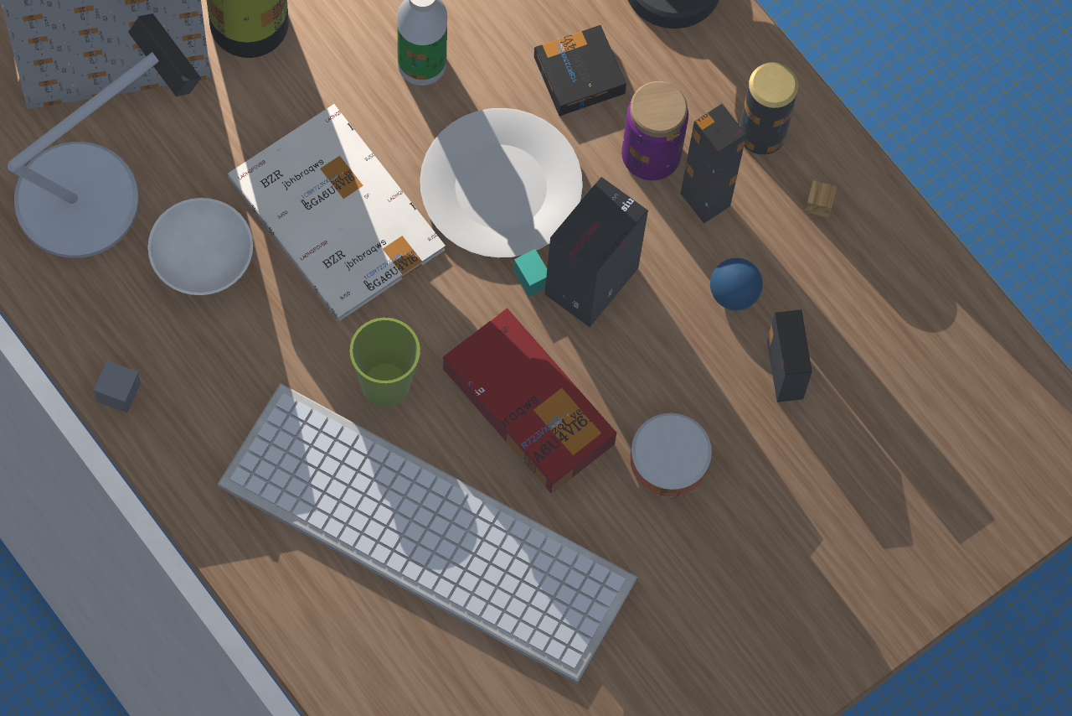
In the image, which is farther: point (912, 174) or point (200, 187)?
point (912, 174)

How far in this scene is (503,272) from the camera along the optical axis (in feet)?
12.195

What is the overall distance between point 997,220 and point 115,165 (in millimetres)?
1443

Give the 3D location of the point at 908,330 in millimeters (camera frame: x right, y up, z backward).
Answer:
(403, 29, -3710)

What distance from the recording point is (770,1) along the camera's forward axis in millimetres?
4778

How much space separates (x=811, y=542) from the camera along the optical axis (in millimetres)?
3623

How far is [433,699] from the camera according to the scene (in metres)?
3.549

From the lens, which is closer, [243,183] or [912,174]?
[243,183]

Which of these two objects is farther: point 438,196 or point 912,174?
point 912,174

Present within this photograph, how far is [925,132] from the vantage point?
471.7cm

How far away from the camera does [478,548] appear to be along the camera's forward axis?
3.593 m

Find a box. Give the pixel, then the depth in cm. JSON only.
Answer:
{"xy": [713, 163], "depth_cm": 359.9}

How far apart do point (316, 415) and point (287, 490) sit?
89mm

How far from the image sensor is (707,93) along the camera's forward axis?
3799 mm

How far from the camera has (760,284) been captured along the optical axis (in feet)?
12.069

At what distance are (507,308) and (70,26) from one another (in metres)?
0.548

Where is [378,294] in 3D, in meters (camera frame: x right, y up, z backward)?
(-0.171, 0.068, -3.702)

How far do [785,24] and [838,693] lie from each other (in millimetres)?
1450
